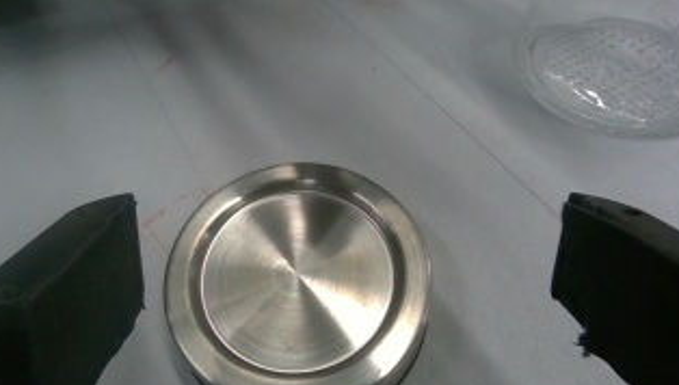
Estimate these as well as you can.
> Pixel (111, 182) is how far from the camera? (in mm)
166 millimetres
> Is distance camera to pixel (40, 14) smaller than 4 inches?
no
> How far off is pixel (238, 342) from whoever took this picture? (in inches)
4.6 inches
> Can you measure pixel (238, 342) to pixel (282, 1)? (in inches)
6.7 inches
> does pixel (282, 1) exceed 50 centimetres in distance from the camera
no
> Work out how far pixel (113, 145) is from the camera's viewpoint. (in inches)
6.9 inches
